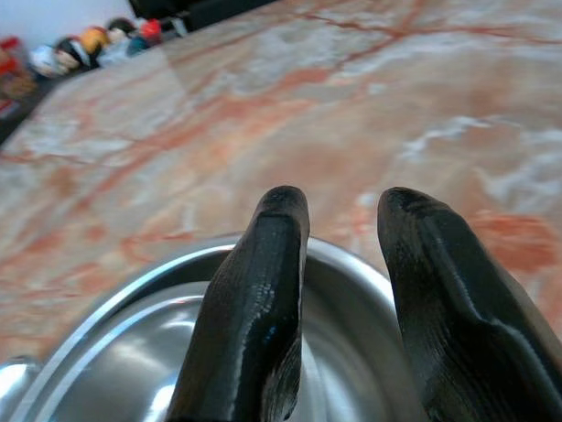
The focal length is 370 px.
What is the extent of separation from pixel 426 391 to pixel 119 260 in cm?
25.2

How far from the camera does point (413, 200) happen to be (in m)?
0.083

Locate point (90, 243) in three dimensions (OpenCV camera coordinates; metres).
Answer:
(-0.157, 0.026, 0.301)

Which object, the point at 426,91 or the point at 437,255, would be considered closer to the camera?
the point at 437,255

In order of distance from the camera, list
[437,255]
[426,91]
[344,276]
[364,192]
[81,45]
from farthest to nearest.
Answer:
[81,45], [426,91], [364,192], [344,276], [437,255]

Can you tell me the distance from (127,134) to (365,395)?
40.7cm

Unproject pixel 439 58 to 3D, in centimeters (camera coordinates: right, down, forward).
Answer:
(14.9, -14.4, 34.0)

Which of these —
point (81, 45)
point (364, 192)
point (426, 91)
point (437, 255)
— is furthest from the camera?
point (81, 45)

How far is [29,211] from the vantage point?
1.236 feet

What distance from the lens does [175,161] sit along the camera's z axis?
1.164 ft

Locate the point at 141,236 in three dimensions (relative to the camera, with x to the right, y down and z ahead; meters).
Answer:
(-0.109, 0.020, 0.285)

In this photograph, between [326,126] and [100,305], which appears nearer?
[100,305]

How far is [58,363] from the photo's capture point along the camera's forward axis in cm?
15.7

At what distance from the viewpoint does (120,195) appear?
34.1cm

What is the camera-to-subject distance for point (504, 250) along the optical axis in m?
0.184

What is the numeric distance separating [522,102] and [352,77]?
15.8cm

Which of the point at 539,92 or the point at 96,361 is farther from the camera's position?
the point at 539,92

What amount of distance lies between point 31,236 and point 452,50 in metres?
0.432

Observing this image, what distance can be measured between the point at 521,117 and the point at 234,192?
0.694 ft

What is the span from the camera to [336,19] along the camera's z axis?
50.2 cm

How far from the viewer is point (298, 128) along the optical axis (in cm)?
32.7

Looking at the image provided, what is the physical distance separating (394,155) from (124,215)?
227 mm

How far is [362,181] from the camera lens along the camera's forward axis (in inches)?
9.85
